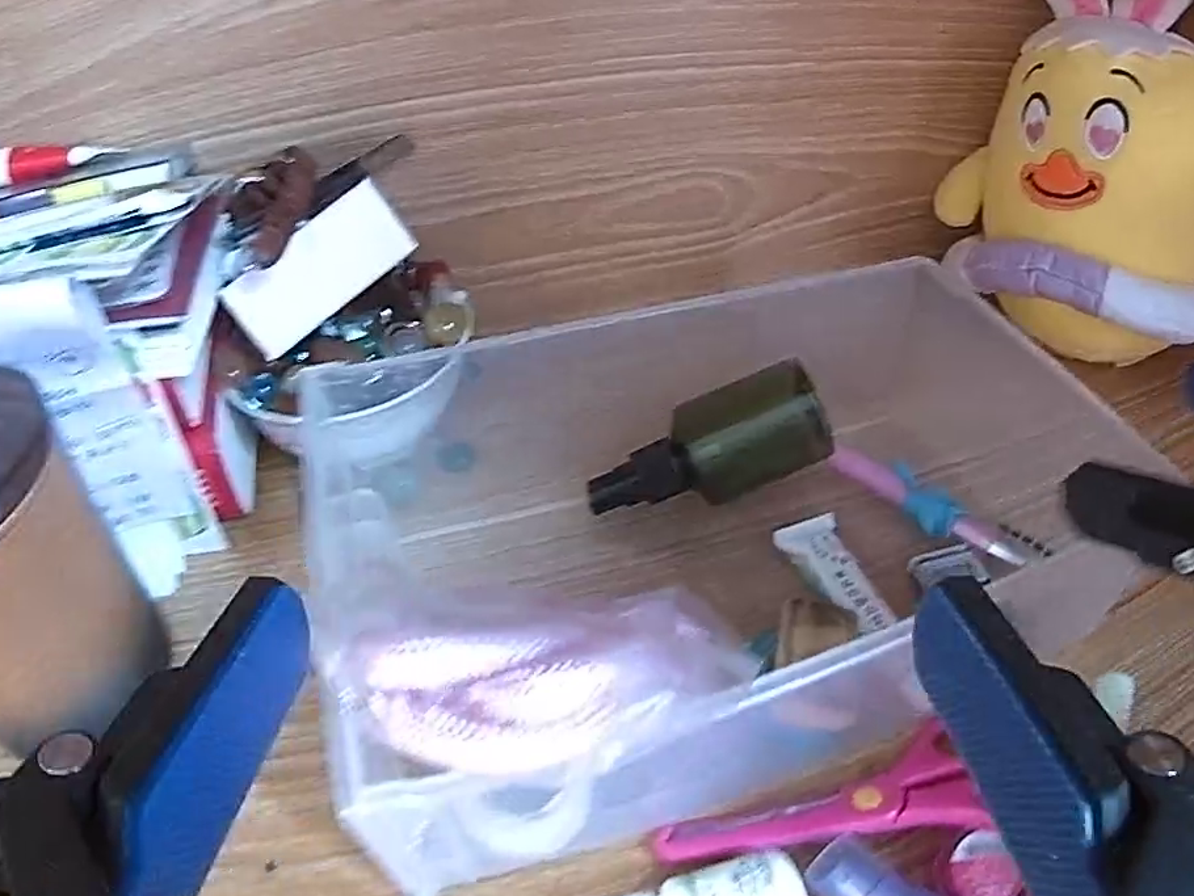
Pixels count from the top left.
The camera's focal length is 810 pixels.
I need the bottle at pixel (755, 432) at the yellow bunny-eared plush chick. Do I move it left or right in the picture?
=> Right.
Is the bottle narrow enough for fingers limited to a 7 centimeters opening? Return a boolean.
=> True
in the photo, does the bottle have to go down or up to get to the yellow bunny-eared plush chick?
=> Up.
